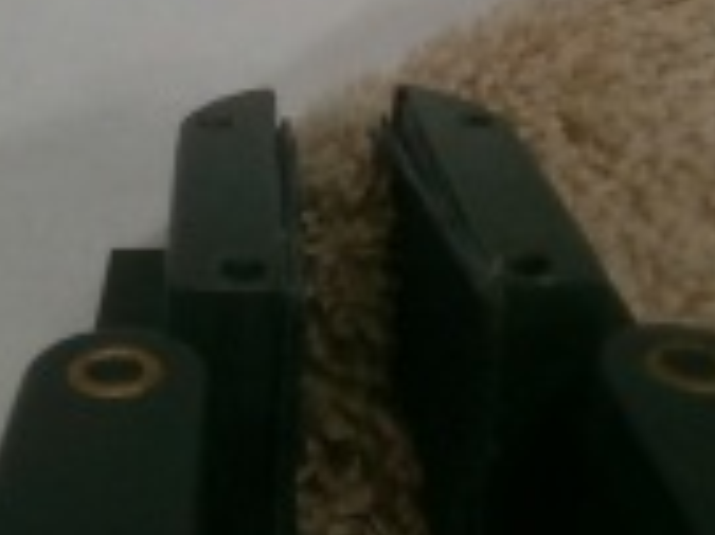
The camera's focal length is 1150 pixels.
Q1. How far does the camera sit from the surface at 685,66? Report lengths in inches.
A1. Roughly 4.2 inches.

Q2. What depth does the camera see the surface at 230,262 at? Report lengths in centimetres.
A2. Roughly 7.4 centimetres.

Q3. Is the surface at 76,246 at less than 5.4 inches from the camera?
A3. Yes.

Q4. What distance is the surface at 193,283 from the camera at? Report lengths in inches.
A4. Roughly 2.8 inches.

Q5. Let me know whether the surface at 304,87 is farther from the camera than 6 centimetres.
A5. Yes.

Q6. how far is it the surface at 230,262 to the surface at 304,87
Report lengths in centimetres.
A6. Roughly 5.1 centimetres.

